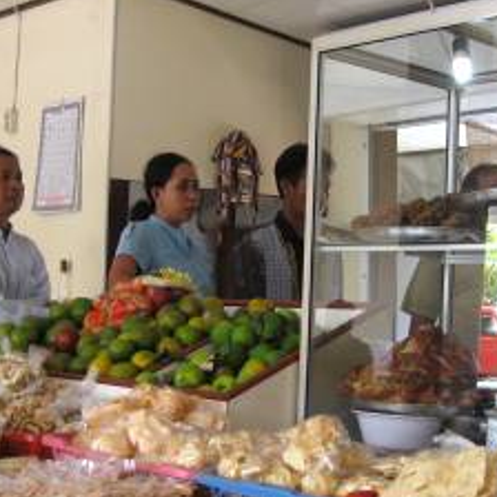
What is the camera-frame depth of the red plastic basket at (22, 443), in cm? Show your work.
Opposite edges: (1, 444), (43, 446)
True span across the view ≈ 8.9 cm
Span in the image = √((43 − 1)² + (446 − 444)²) = 42 px
Focal length ≈ 920 px
Distance from the camera = focal length × true span / span in the image = 920 × 8.9 / 42 = 195.0 cm
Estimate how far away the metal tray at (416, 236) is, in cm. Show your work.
Opposite edges: (353, 236), (483, 237)
True span across the view ≈ 31.4 cm
Span in the image = √((483 − 353)² + (237 − 236)²) = 130 px
Distance from the camera = focal length × true span / span in the image = 920 × 31.4 / 130 = 222.2 cm
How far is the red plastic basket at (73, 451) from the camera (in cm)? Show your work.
Opposite edges: (43, 446), (194, 471)
True span across the view ≈ 28.5 cm
Span in the image = √((194 − 43)² + (471 − 446)²) = 153 px
Distance from the camera = focal length × true span / span in the image = 920 × 28.5 / 153 = 171.4 cm
